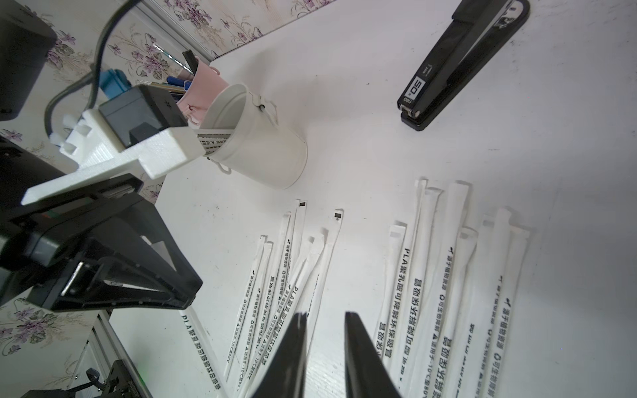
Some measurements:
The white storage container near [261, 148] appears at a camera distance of 26.9 cm.
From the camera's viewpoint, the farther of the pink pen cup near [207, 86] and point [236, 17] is point [236, 17].
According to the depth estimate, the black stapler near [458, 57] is 21.0 cm from the camera.
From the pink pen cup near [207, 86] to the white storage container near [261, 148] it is 20.8 cm.
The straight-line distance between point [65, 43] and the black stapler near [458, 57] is 78.6 cm.
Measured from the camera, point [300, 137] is 34.7 cm away.
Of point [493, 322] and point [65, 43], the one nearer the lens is point [493, 322].
